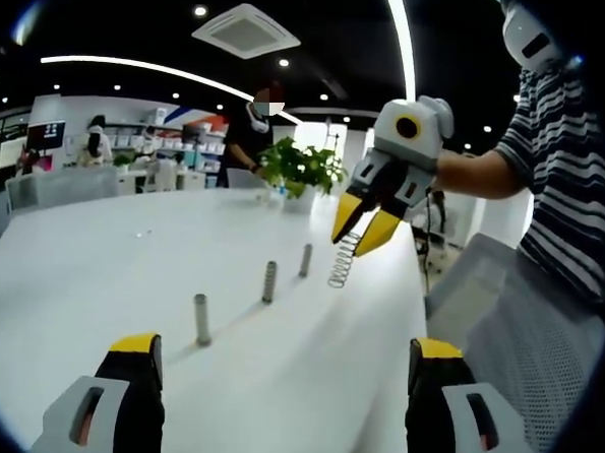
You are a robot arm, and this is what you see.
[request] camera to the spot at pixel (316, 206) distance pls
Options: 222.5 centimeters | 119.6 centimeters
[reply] 119.6 centimeters
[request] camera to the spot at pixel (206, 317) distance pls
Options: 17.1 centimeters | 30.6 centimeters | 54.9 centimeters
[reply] 17.1 centimeters
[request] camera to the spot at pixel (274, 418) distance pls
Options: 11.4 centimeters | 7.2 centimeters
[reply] 11.4 centimeters
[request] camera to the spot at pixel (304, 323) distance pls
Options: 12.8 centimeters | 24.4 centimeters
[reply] 24.4 centimeters
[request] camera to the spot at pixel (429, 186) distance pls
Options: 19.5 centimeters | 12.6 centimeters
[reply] 19.5 centimeters
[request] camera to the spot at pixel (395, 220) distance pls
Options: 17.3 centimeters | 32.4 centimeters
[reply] 17.3 centimeters
